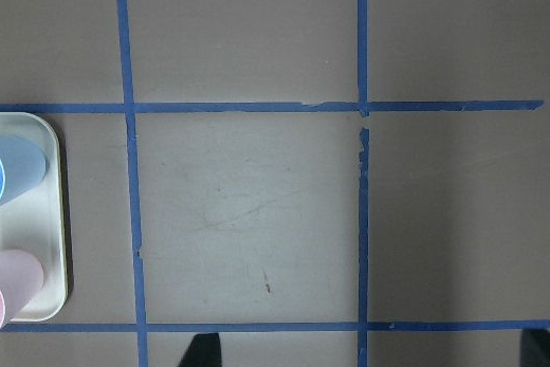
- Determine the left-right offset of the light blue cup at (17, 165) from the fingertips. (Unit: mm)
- 300 mm left, more or less.
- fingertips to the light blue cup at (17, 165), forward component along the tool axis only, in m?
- 0.29 m.
